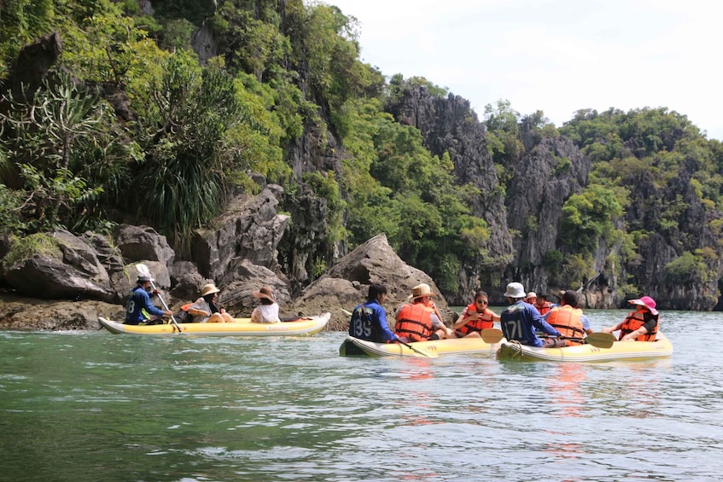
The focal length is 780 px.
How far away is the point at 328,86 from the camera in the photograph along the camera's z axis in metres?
36.1

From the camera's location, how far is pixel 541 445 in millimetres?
5359

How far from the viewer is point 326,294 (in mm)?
19562

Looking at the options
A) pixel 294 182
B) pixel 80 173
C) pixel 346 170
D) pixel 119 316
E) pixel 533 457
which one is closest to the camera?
pixel 533 457

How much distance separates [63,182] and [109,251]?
1800 mm

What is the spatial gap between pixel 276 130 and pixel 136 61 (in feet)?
23.6

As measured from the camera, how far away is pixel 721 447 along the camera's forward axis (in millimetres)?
5477

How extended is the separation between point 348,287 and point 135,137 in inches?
264

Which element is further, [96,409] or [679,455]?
[96,409]

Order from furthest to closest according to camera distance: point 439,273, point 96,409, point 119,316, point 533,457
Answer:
1. point 439,273
2. point 119,316
3. point 96,409
4. point 533,457

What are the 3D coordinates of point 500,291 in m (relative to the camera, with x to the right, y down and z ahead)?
(9.96, 3.60, 55.88)

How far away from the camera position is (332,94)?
3703cm

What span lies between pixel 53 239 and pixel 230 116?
22.5 ft

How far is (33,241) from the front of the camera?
15.5m

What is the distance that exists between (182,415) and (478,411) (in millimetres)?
2485

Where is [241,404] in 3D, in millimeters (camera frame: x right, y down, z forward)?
(-1039, 1425, 6789)

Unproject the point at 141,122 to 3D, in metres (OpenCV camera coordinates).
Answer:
(-5.83, -3.14, 20.67)

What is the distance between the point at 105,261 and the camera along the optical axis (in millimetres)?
16875

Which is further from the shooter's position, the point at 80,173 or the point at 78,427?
the point at 80,173

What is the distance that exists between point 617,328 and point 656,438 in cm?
727

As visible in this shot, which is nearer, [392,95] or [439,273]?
[439,273]

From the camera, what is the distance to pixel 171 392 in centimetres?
742

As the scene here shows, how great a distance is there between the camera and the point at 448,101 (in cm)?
6219
